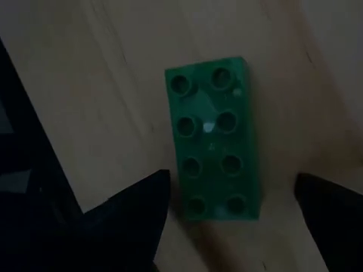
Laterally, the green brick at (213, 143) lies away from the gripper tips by 1.1 cm left.
